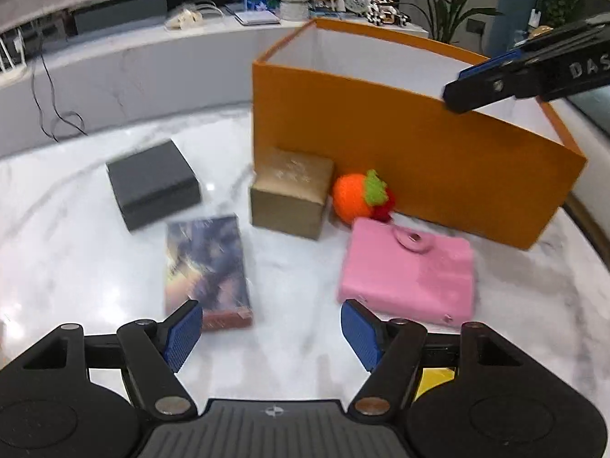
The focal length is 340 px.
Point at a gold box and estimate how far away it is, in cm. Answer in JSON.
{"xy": [291, 198], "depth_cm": 25.1}
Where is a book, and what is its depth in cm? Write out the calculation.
Location: (205, 266)
Edge pixels: (165, 279), (245, 270)
Apparent span = √((245 - 165)² + (279 - 270)²) = 81 px
Real span ≈ 5.4 cm
Distance from the camera = focal length × real span / apparent span = 340 × 5.4 / 81 = 22.7 cm
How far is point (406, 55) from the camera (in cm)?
37.3
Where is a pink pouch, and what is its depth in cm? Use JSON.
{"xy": [409, 271], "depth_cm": 23.0}
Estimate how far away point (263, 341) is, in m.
0.216
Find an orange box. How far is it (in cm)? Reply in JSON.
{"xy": [409, 148], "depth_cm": 24.9}
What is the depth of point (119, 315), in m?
0.224
